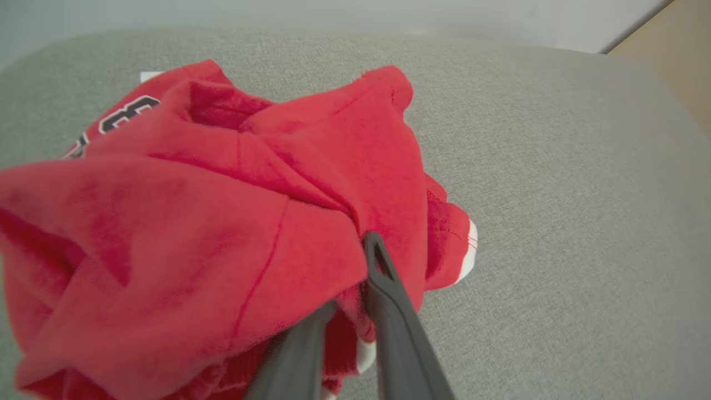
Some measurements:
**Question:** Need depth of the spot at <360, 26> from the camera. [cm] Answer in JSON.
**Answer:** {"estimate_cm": 44.3}

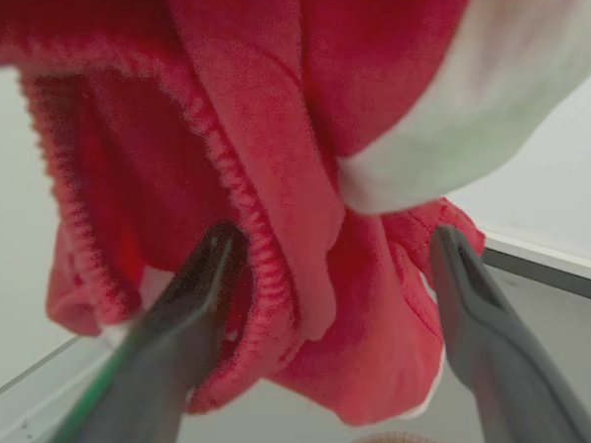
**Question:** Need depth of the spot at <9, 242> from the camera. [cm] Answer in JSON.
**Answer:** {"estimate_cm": 65.3}

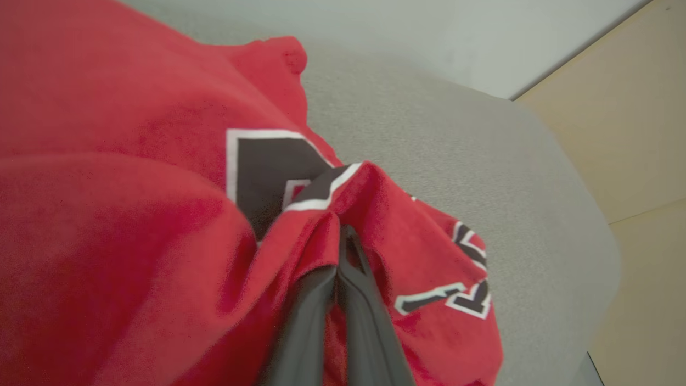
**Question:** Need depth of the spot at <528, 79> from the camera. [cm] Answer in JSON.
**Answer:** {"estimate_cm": 79.4}

